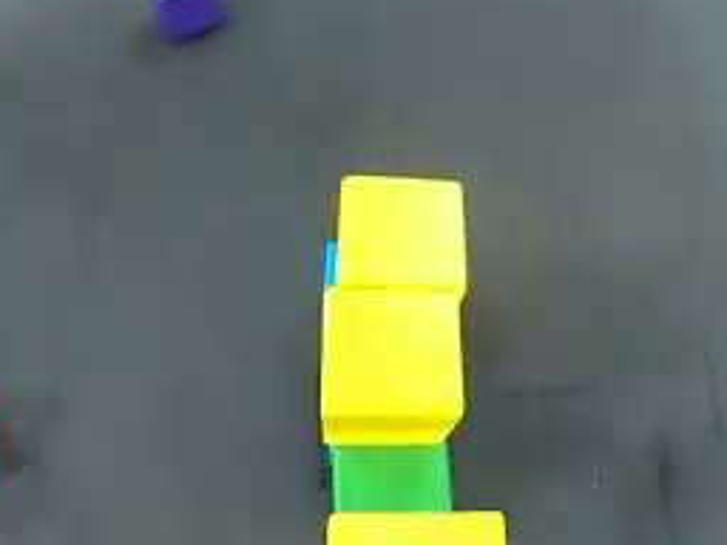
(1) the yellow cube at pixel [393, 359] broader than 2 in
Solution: No.
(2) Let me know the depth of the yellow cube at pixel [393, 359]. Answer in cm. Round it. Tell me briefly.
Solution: Along the camera's viewing axis, the yellow cube at pixel [393, 359] is 13 cm out.
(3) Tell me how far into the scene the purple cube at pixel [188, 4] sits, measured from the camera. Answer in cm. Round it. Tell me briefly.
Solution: The estimated depth of the purple cube at pixel [188, 4] from the camera is 25 cm.
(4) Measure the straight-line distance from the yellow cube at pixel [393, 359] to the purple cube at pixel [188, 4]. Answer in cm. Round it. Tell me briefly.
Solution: The yellow cube at pixel [393, 359] and the purple cube at pixel [188, 4] are 24 cm apart.
